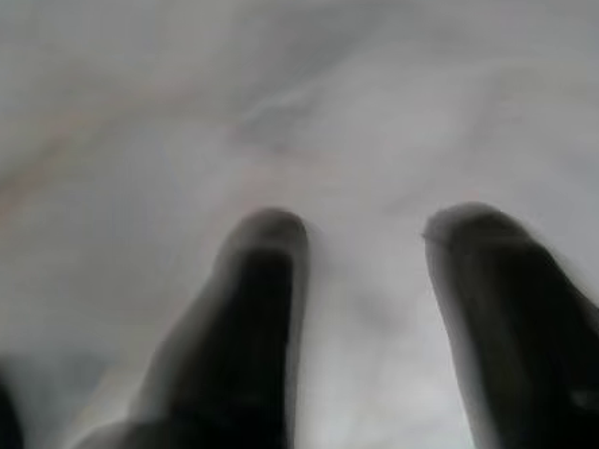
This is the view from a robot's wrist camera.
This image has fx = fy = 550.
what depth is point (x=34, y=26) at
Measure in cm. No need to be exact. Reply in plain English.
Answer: The camera is separated from point (x=34, y=26) by 78 centimeters.
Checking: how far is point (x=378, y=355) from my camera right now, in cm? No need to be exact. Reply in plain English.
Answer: Along the camera's viewing axis, point (x=378, y=355) is 66 centimeters out.
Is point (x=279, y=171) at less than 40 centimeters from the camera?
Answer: nope
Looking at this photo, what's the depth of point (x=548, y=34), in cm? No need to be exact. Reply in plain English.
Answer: The depth of point (x=548, y=34) is 76 centimeters.
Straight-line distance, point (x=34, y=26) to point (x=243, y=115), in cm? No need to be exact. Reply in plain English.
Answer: The straight-line distance between point (x=34, y=26) and point (x=243, y=115) is 35 centimeters.
